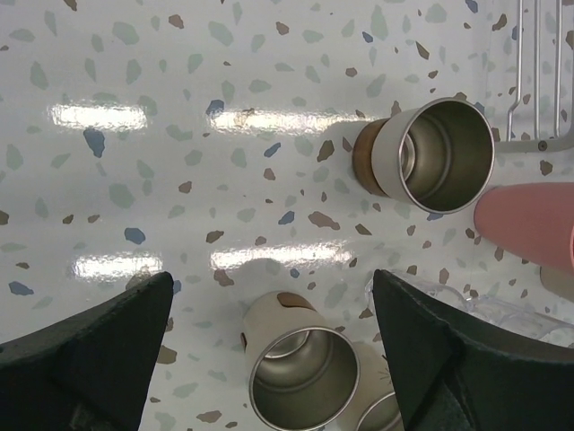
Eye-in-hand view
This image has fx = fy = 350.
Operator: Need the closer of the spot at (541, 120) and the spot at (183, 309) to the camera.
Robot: Looks like the spot at (183, 309).
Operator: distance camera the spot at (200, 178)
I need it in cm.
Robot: It's roughly 27.2 cm from the lens.
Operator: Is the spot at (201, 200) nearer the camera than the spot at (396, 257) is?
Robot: yes
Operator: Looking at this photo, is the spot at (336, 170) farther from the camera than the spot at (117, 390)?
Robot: yes
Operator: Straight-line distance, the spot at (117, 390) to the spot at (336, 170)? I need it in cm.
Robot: Estimated: 23.9 cm.
